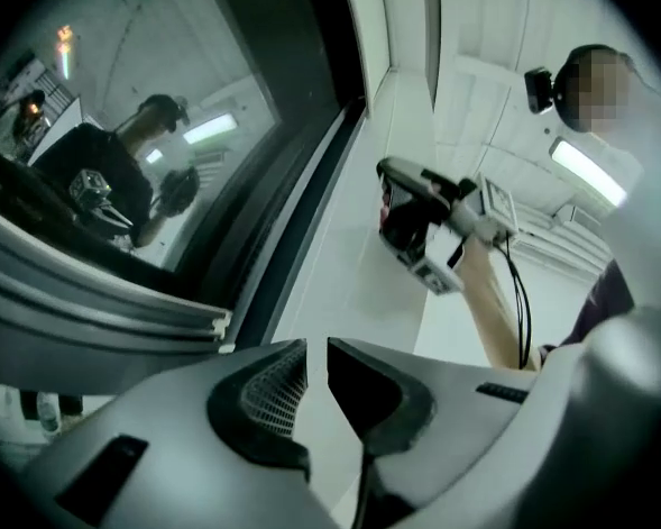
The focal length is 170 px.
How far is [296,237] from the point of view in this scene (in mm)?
310

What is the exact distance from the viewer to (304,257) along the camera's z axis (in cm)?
31.9

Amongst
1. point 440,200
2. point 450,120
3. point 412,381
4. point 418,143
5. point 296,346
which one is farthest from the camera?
point 450,120

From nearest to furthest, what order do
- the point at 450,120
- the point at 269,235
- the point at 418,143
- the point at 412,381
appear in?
1. the point at 412,381
2. the point at 269,235
3. the point at 418,143
4. the point at 450,120

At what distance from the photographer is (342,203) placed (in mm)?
367

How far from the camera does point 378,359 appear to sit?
2.96 inches

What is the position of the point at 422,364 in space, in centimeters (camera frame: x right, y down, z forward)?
(4.2, 4.6, 6.7)

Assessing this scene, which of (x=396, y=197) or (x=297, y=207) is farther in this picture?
(x=297, y=207)

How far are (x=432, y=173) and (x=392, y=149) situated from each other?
315mm

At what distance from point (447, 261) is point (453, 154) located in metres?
2.161

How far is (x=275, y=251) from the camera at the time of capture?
1.002ft

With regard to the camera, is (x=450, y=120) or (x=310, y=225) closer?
(x=310, y=225)

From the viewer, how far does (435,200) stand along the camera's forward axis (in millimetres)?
169

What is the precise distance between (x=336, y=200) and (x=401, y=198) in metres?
0.187

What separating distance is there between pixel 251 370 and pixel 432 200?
0.221 meters

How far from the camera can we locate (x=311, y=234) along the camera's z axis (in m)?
0.326

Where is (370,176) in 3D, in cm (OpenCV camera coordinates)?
(10.1, -21.3, 38.1)

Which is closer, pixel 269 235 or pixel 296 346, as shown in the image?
pixel 296 346

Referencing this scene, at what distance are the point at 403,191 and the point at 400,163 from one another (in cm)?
4.0

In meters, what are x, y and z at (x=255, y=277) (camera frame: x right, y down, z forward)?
(-0.125, 0.023, 0.266)

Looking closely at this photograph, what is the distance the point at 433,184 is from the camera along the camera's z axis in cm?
16.9

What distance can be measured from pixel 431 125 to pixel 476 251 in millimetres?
539

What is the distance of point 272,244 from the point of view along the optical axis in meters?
0.287
